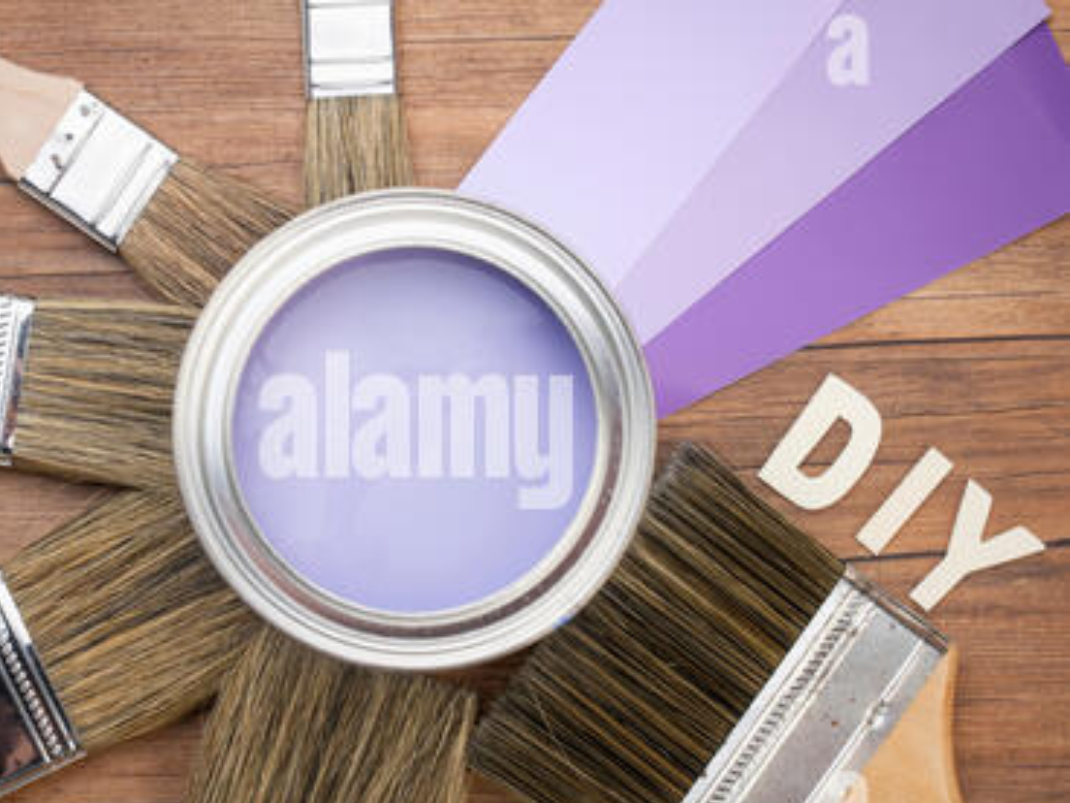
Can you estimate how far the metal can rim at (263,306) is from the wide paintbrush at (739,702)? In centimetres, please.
14.8 centimetres.

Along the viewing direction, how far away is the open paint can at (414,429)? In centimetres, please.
42.5 centimetres.

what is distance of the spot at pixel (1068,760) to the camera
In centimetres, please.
45.0 centimetres.

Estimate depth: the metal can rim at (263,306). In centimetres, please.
41.8 centimetres.

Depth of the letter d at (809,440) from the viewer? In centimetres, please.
44.9 centimetres.

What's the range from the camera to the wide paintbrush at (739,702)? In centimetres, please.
43.3 centimetres.

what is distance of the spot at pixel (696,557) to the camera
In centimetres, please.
43.3 centimetres.

